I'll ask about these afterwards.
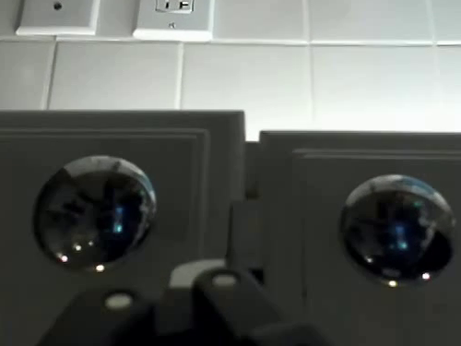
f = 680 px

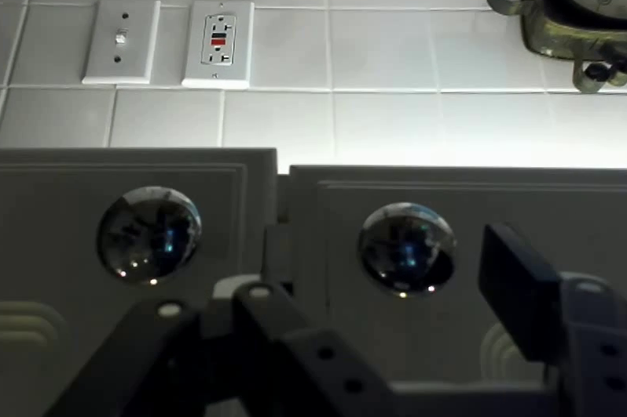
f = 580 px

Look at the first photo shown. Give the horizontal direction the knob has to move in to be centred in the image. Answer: right
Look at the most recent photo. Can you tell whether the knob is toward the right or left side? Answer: left
